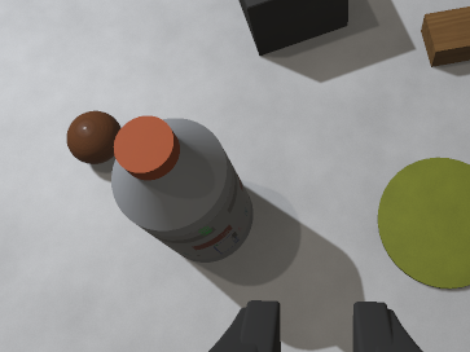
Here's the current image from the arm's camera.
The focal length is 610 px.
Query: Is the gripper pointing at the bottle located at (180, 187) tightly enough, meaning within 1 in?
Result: no
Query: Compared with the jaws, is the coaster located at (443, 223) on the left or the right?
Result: right
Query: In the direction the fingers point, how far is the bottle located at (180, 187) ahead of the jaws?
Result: 7.2 in
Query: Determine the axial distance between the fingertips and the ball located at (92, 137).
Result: 11.7 in
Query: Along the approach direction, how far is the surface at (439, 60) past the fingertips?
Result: 13.9 in
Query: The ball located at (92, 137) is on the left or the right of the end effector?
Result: left
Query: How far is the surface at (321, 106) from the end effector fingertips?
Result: 13.6 in
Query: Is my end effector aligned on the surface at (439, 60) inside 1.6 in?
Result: no
